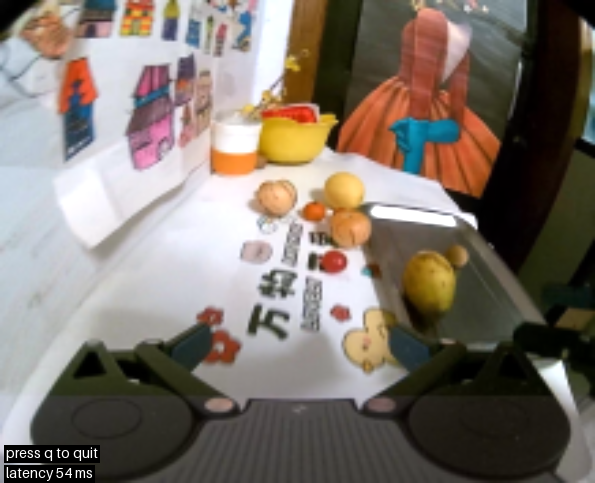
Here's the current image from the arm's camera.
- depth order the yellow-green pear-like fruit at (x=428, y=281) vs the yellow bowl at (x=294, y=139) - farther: the yellow bowl
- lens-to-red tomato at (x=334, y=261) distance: 265 mm
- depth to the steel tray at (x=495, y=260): 317 mm
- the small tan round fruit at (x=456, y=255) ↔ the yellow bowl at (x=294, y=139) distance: 339 mm
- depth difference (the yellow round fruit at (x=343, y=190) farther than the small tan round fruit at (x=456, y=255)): 60 mm
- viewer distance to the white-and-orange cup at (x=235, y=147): 408 mm
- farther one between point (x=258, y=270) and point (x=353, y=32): point (x=353, y=32)
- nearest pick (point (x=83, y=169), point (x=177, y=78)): point (x=83, y=169)
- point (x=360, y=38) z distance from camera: 635 mm
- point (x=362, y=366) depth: 187 mm
